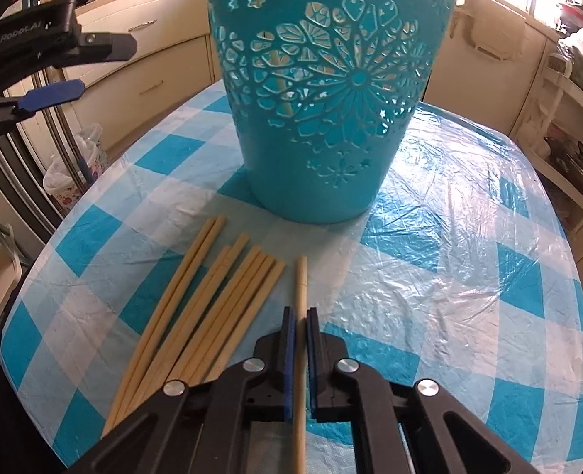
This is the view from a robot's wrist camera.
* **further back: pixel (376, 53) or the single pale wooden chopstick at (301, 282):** The single pale wooden chopstick at (301, 282).
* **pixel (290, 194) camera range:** 14.9 centimetres.
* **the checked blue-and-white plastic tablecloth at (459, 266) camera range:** 14.6 centimetres.
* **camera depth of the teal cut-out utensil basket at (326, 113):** 10.0 centimetres.
